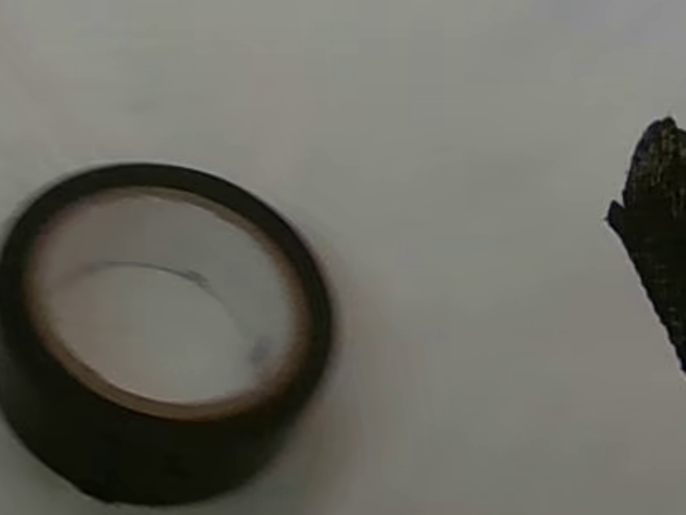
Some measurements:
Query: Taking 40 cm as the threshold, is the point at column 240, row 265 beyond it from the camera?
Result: No
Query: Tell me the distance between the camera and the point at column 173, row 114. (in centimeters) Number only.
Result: 20.6
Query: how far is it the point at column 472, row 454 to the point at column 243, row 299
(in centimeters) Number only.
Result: 4.5
